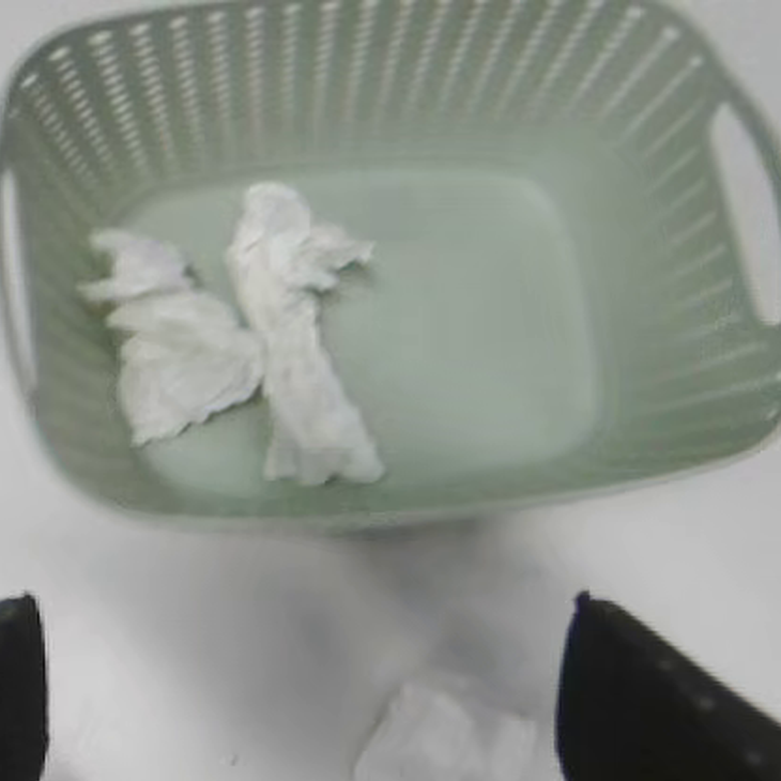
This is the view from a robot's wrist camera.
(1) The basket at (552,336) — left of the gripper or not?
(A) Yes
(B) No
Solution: (B) No
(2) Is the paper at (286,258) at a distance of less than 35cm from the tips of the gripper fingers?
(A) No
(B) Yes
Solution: (B) Yes
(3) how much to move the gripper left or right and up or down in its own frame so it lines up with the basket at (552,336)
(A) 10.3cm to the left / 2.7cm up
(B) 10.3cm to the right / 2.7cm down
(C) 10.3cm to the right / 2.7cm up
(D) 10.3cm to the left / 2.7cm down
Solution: (B) 10.3cm to the right / 2.7cm down
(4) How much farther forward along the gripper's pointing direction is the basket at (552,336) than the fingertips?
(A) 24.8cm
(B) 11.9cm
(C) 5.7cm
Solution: (A) 24.8cm
